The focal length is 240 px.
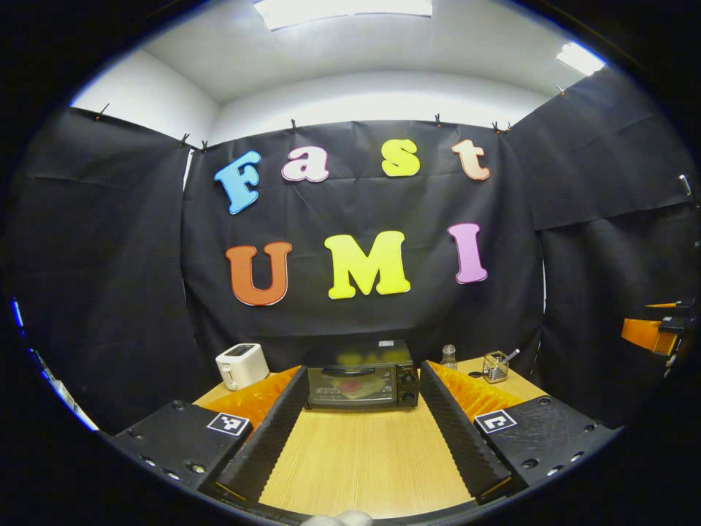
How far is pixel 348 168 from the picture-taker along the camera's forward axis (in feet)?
3.188

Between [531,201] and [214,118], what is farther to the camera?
[214,118]

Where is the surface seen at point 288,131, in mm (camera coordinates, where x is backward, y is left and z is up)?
(-1006, 336, 772)

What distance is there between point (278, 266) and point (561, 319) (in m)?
1.273

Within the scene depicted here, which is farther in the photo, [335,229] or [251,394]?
[335,229]

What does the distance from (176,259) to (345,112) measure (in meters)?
1.170

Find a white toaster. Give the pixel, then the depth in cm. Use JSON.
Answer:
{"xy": [242, 364], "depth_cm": 66.6}

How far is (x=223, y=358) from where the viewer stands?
0.655m

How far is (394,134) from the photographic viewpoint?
0.966 m

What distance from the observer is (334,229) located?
0.962 metres

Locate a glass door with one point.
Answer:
(362, 380)

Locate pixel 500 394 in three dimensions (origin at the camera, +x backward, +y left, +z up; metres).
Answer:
(-0.080, -0.073, -0.074)

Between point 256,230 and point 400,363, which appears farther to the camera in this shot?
point 256,230

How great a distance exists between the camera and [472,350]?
2.837 feet

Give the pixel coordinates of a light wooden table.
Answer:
(361, 461)

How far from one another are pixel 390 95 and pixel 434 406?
4.896 feet

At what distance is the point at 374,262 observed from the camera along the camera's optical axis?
941 millimetres

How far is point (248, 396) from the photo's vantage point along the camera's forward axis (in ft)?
0.311

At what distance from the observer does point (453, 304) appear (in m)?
0.892

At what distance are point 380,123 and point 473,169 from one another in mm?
525
